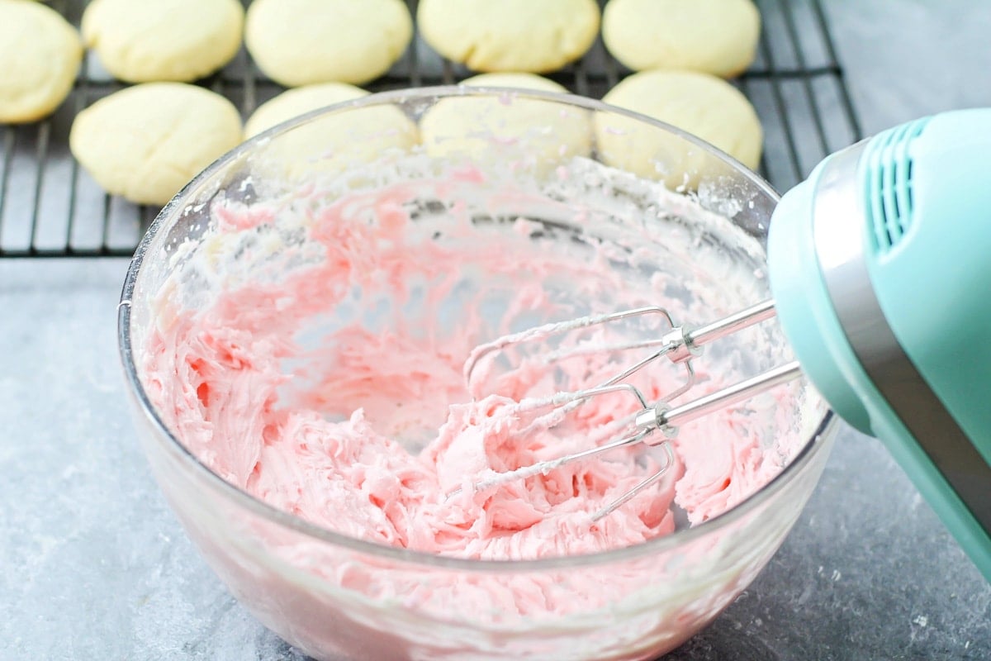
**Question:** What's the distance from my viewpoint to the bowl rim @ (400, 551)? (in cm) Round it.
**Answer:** The depth is 47 cm.

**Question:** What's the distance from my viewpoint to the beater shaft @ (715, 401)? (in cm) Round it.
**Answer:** The depth is 51 cm.

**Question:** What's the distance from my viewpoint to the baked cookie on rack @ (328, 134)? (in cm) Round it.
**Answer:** The depth is 62 cm.

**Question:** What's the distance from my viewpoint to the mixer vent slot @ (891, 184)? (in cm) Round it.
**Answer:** The depth is 46 cm.

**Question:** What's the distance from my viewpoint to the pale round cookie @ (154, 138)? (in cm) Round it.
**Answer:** The depth is 72 cm.

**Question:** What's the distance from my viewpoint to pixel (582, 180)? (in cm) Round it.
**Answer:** The depth is 65 cm.

